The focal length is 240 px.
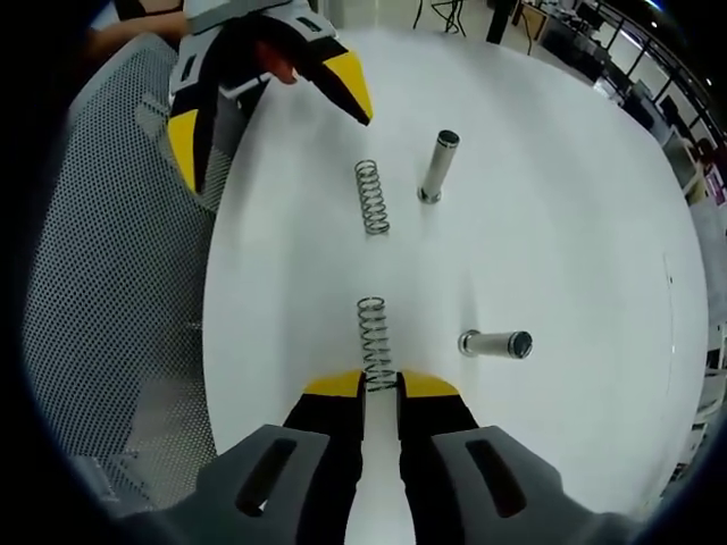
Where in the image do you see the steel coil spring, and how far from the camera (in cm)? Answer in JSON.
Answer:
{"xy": [374, 334], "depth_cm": 13.4}

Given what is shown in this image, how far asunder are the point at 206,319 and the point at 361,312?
11.5 centimetres

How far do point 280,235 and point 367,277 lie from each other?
67 mm

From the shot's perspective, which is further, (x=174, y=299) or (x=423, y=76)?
(x=423, y=76)

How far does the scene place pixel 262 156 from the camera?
0.178 meters

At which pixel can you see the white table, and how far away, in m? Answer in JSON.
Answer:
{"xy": [568, 227], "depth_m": 0.153}

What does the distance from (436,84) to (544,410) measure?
0.324 meters

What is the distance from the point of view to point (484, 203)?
158 mm

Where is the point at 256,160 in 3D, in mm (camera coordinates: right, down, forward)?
(-101, -96, 177)

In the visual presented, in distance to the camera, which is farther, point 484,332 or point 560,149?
point 560,149

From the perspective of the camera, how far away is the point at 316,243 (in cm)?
15.2

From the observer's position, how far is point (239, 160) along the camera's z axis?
0.593 ft

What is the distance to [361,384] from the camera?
10.1 centimetres

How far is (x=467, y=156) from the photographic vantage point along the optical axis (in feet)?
0.560

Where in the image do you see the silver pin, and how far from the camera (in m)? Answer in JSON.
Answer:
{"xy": [496, 344], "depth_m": 0.090}

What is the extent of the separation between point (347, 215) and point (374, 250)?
3.1cm

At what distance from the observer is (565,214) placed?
0.157 m

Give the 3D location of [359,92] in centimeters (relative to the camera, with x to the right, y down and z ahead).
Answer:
(-0.7, -9.6, 10.4)

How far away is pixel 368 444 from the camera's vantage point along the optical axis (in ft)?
0.377
